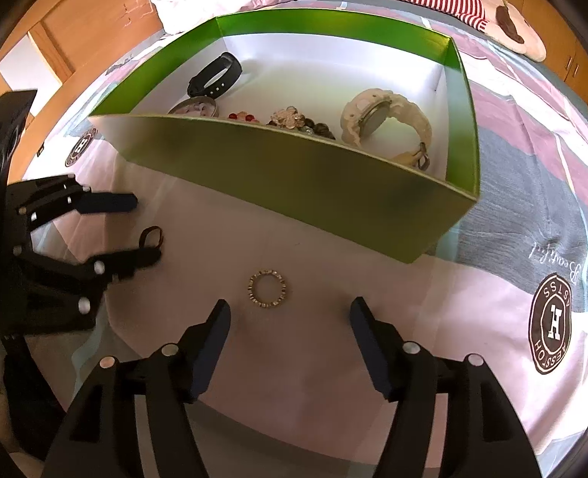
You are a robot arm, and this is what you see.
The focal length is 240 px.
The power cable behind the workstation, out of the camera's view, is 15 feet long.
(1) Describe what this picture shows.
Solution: A black robot gripper is poised over a small ring on a patterned cloth, beside a green box holding bracelets and other jewelry, with another black robotic arm at the left.
(2) Based on this photo, what's the distance between pixel (x=168, y=252) and the spot at (x=194, y=108), in cm? Answer in JSON.
Solution: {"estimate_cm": 15.5}
(3) What's the z-distance of the spot at (x=372, y=121) from the camera, in cm? Answer in JSON.
Solution: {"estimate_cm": 13.7}
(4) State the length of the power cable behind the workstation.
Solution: The power cable is 15 feet long.
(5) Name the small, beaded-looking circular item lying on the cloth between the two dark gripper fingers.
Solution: A ring
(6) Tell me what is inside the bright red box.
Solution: The box is green, not red; it holds bracelets and other jewelry.
(7) am i right that pixel (x=115, y=142) is further from camera than pixel (x=122, y=316)
Answer in JSON.
Solution: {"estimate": true}
(8) Say the depth of the spot at (x=194, y=108). I need it in cm. Answer in JSON.
Solution: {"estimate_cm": 19.9}
